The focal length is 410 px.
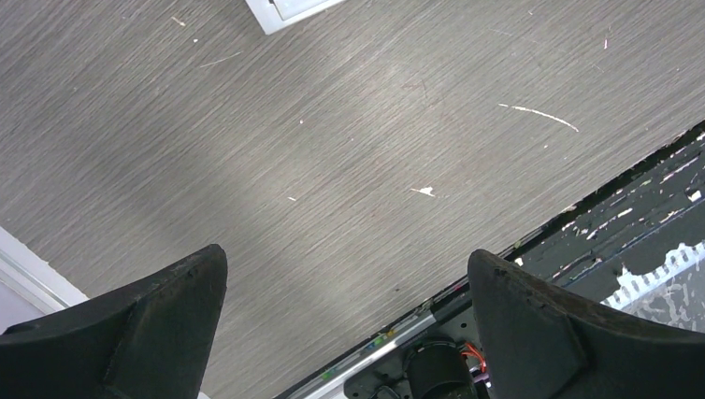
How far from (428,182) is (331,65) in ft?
0.436

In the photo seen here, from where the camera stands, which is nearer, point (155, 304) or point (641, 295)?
point (155, 304)

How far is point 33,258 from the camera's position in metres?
0.371

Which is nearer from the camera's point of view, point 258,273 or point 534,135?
point 534,135

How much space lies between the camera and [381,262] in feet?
1.289

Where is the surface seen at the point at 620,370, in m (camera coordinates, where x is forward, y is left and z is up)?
(0.064, -0.043, -0.027)

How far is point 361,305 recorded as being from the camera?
0.409 meters

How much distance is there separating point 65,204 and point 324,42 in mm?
267

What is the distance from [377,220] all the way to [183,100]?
195 millimetres

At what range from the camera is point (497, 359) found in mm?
117

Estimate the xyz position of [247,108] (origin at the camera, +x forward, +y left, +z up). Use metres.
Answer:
(0.335, 0.087, 0.075)

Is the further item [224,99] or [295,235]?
[295,235]

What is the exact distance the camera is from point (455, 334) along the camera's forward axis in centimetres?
41.7

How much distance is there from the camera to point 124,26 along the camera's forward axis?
12.12 inches

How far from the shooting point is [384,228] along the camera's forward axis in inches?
14.99

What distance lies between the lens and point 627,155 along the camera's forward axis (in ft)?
1.215

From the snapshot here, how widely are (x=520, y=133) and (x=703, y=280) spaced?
272 mm

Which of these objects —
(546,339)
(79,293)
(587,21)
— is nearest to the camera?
(546,339)

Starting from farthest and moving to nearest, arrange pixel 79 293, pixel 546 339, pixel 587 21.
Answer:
pixel 79 293 > pixel 587 21 > pixel 546 339

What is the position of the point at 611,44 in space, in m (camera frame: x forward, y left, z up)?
(0.335, -0.216, 0.129)

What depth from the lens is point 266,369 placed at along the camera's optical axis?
1.411 feet

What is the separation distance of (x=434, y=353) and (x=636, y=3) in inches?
13.90

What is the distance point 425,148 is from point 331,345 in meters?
0.228
